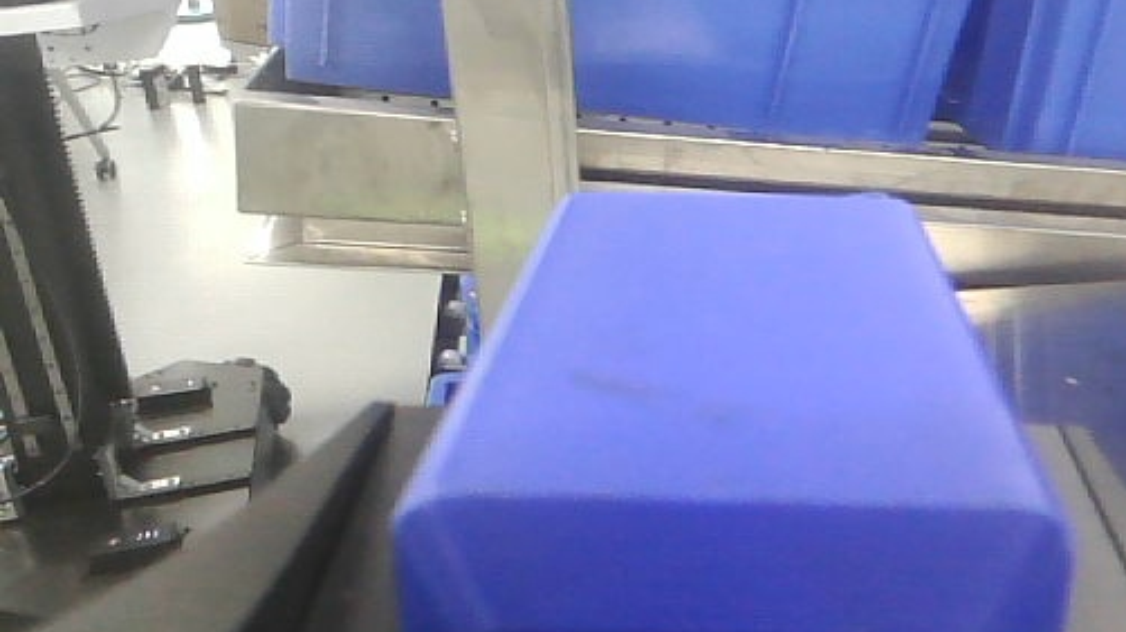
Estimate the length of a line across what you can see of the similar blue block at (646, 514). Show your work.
True size ≈ 4.0 cm
Endpoints: (398, 514), (1062, 514)
Size in the image = 1062 − 398 = 664 px
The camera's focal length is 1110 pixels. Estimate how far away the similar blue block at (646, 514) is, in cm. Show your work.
Distance = focal length × true size / size in the image = 1110 × 4.0 / 664 = 6.7 cm
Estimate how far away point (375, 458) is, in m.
0.10
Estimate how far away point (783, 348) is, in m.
0.09
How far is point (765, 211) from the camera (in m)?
0.12
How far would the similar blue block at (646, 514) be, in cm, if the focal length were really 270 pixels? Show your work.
Distance = focal length × true size / size in the image = 270 × 4.0 / 664 = 1.6 cm
